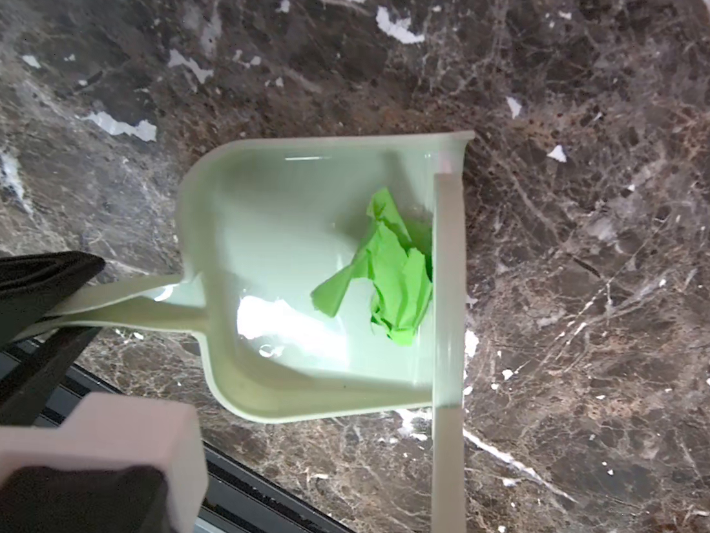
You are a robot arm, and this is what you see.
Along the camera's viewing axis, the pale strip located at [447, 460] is 8.3 centimetres out.
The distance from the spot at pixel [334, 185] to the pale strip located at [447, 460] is 13.8 centimetres.
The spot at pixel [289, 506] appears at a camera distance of 29.7 centimetres.
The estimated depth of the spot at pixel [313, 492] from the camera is 28.9 centimetres.
